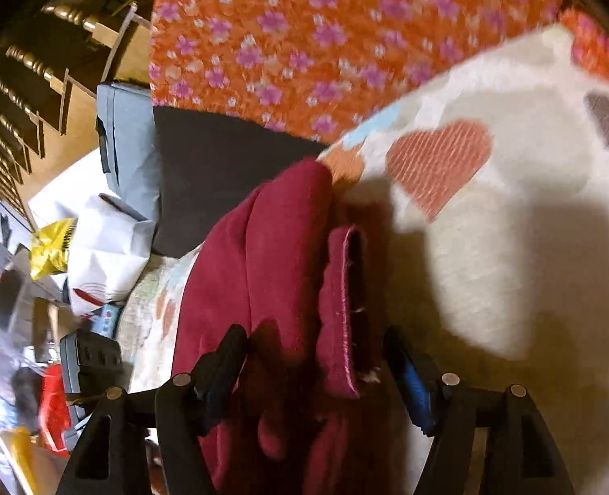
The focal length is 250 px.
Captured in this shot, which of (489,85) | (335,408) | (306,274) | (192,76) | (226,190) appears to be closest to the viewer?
(335,408)

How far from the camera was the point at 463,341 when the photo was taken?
0.096 metres

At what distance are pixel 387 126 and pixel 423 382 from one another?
23.3cm

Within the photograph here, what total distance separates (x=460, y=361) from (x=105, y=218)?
95.5cm

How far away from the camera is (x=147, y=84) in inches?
13.91

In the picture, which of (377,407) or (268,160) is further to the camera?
(268,160)

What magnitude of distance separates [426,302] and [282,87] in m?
0.293

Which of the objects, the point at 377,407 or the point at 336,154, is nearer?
the point at 377,407

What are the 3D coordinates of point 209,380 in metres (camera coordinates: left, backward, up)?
(0.033, -0.073, -0.045)

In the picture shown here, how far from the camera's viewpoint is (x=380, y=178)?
0.191 metres

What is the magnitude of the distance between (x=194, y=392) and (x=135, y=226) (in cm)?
83.0

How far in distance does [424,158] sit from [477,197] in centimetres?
5.9

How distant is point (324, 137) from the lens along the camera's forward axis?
327 mm

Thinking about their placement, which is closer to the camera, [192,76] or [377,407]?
[377,407]

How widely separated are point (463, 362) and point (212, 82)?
1.265ft

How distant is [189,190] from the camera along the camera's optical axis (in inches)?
18.11

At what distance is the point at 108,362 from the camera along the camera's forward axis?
0.176m

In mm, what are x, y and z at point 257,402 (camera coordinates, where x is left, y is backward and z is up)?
(21, -93, -68)

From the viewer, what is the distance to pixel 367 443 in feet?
0.328

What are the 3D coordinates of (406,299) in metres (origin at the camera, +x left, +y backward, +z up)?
(-0.057, -0.129, -0.029)

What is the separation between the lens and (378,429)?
0.102 meters

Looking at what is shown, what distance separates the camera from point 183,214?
1.732 ft

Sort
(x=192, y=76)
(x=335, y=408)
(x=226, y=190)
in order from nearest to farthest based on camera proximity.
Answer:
(x=335, y=408), (x=192, y=76), (x=226, y=190)
